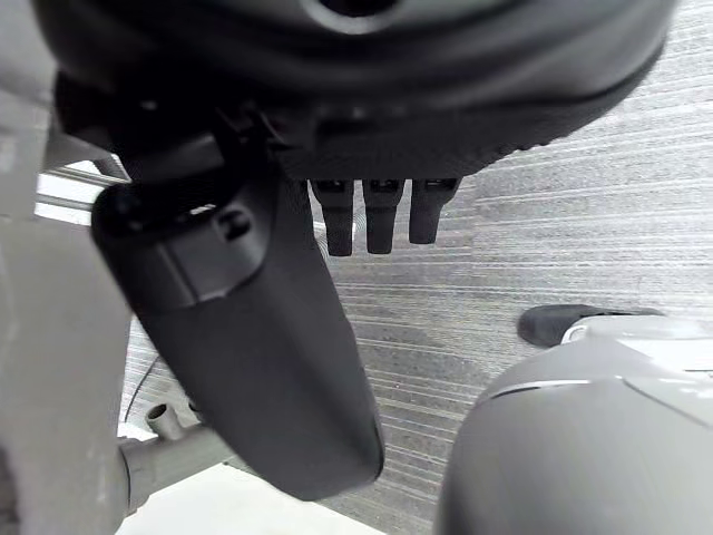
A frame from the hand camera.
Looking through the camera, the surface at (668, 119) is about 48.9 centimeters away.
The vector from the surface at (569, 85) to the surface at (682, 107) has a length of 65.3 centimeters.
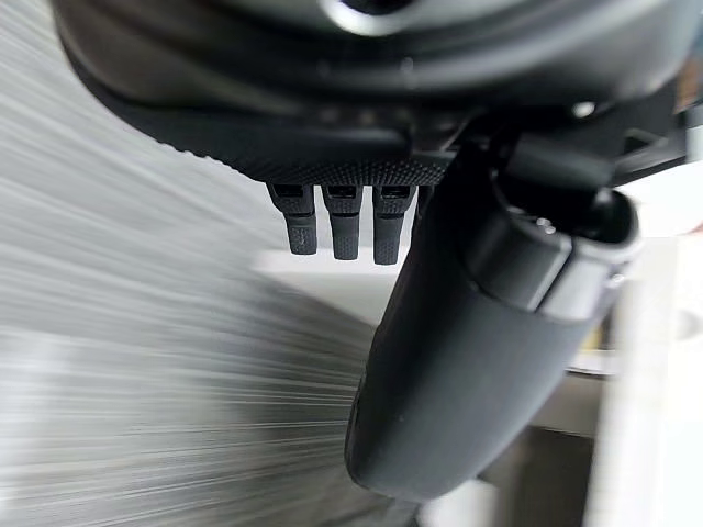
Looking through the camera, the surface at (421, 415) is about 6.1 centimeters away.
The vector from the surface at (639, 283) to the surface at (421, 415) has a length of 45.0 centimeters.
